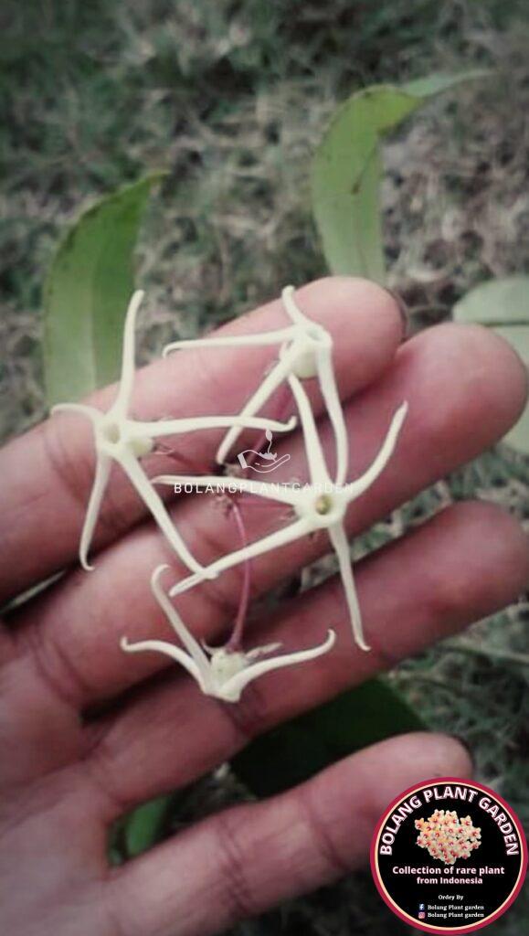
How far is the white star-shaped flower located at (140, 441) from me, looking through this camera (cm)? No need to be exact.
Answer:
27
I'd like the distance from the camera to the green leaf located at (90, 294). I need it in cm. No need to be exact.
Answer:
32
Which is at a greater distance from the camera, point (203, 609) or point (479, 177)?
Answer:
point (479, 177)
